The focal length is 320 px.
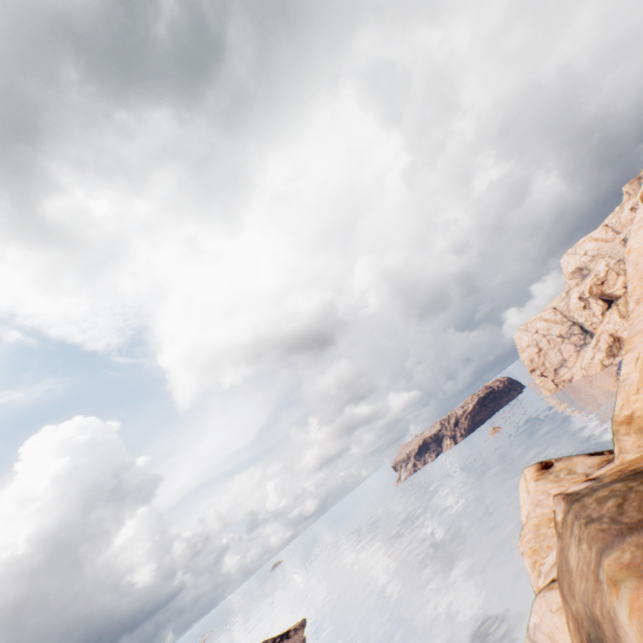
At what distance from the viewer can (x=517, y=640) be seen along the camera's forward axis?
3912cm

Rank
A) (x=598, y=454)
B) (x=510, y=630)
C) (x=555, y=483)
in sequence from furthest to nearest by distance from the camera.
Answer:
(x=510, y=630) > (x=598, y=454) > (x=555, y=483)

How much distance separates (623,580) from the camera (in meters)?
4.64

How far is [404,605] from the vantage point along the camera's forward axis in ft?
217

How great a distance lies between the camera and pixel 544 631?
31.8 ft

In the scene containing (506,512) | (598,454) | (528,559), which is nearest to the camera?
(528,559)

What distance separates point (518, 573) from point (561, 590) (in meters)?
60.8

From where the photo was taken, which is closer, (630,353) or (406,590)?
(630,353)

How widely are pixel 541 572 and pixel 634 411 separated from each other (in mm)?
8308

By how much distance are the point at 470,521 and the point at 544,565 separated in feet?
264

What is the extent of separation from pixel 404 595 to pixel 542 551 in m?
73.8

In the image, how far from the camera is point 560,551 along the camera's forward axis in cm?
671

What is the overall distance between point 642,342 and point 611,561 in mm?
9716

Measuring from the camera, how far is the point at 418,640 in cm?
5275

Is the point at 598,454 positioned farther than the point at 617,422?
Yes

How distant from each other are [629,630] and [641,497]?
213cm

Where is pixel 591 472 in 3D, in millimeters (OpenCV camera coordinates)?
(14408, 8076, 17172)

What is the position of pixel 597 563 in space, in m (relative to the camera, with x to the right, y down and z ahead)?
(4.54, 3.98, 5.29)

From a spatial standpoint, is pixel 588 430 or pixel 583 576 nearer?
pixel 583 576

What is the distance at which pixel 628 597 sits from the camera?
440cm

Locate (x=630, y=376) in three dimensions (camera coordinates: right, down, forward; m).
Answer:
(10.81, 1.92, 11.25)

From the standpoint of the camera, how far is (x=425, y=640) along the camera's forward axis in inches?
2028

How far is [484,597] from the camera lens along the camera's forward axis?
50.4m
